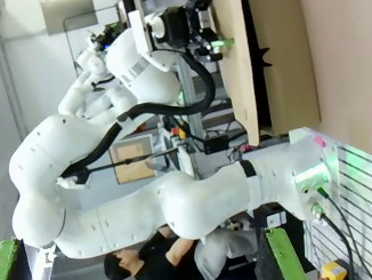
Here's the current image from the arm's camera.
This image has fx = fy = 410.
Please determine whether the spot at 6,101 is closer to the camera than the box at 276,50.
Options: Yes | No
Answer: No
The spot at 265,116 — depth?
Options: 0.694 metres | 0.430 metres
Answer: 0.694 metres
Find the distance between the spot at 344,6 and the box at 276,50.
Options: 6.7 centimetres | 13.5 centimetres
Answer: 13.5 centimetres
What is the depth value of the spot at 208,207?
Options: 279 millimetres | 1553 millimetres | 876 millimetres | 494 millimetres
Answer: 876 millimetres
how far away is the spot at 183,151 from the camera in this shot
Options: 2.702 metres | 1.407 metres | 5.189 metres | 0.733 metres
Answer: 2.702 metres
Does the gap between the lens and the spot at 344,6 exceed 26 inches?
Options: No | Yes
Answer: No
